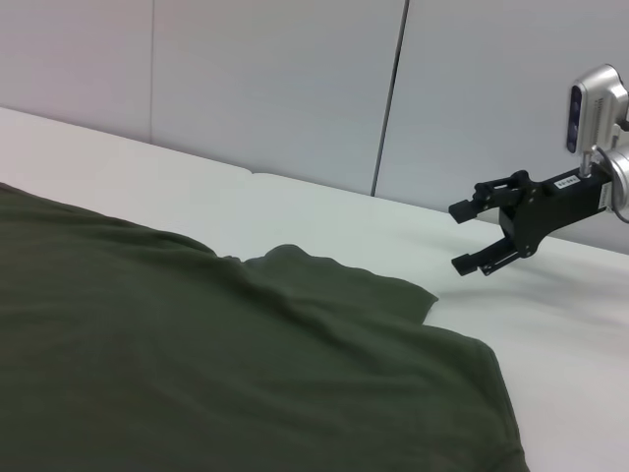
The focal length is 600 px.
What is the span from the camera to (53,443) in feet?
1.082

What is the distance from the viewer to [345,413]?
15.11 inches

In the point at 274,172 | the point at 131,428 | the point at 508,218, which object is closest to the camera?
the point at 131,428

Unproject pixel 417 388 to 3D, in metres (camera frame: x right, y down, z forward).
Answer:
(0.076, 0.104, 0.417)

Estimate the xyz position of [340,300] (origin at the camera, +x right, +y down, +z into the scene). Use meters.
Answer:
(0.028, 0.052, 0.511)

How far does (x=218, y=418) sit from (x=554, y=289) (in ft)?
1.306

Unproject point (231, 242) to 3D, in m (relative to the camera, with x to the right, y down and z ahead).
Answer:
(-0.079, 0.003, 0.620)

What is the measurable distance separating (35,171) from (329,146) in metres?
0.377

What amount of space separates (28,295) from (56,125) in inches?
22.62

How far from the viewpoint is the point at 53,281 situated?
496mm

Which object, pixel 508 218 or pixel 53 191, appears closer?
pixel 508 218

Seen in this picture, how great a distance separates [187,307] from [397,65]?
433mm

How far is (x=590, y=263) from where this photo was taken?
2.283 feet

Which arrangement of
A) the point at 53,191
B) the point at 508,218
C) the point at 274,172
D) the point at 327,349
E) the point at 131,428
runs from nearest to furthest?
the point at 131,428 → the point at 327,349 → the point at 508,218 → the point at 53,191 → the point at 274,172

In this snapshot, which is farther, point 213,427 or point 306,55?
point 306,55

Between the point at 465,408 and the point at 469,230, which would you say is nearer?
the point at 465,408

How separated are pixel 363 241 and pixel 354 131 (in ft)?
0.651

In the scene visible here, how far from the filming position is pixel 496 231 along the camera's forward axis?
29.80 inches

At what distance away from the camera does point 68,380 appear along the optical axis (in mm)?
381

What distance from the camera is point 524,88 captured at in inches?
27.70

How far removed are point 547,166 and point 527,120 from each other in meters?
0.062

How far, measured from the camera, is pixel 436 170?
780mm

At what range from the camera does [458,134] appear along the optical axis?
29.58 inches
